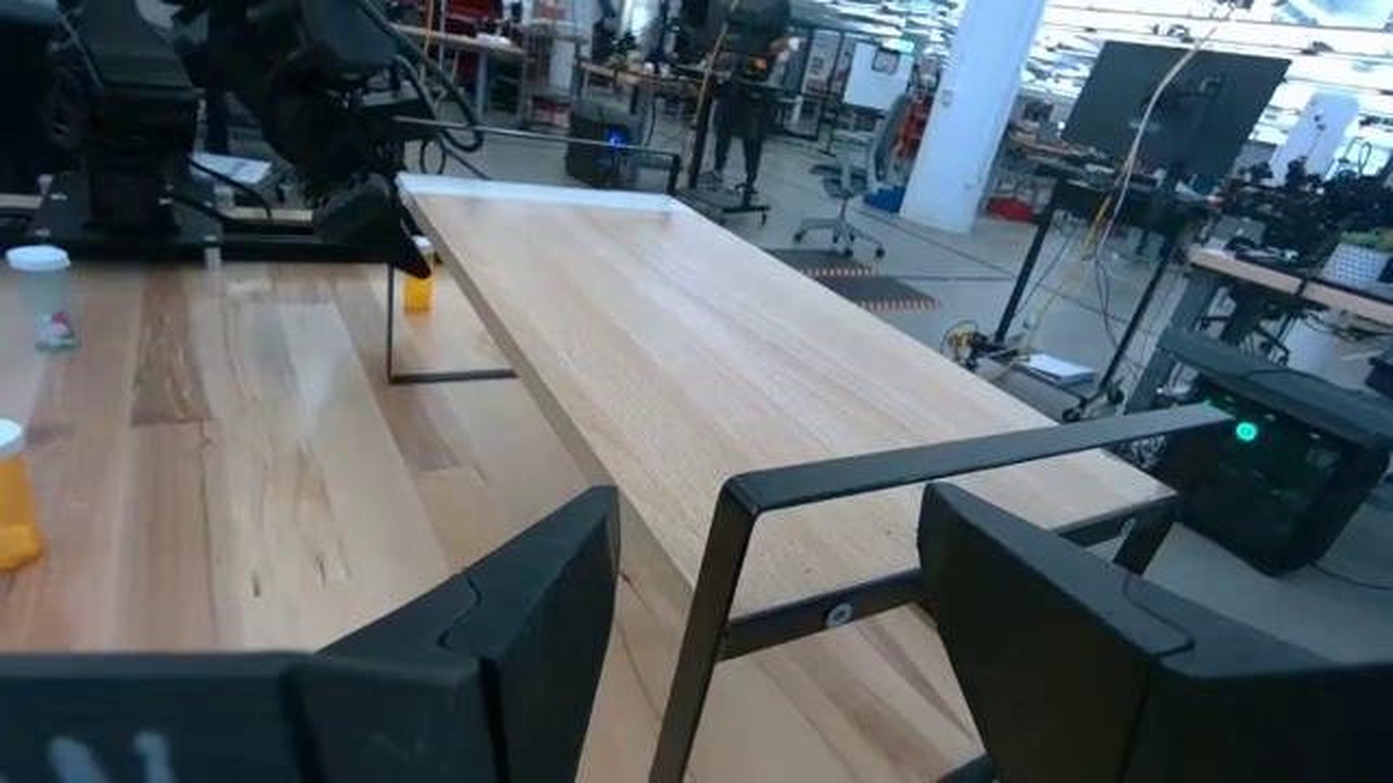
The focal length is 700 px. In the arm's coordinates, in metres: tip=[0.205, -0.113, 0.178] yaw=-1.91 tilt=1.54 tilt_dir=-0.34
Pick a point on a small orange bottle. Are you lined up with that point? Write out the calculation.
Small orange bottle: at (22, 542)
Where the gripper would land if lowered straight down: below the picture
Error right in the picture ≈ -0.280 m
Error up in the picture ≈ 0.156 m
Picture right, in the arm's axes = (cos(yaw), sin(yaw)) = (cos(-1.91), sin(-1.91)) = (-0.333, -0.943)
Picture up, in the arm's axes = (-sin(yaw), cos(yaw)) = (0.943, -0.333)
Move = error right × picture right + error up × picture up = -0.280 × (-0.333, -0.943) + 0.156 × (0.943, -0.333) = (0.240, 0.212) m
Target = tip + move = (0.205, -0.113) + (0.240, 0.212) = (0.445, 0.099) m
Distance to move = √(0.240² + 0.212²) = 0.320 m
Lined up (within 0.02 m)? 0.320 ≥ 0.02, so no
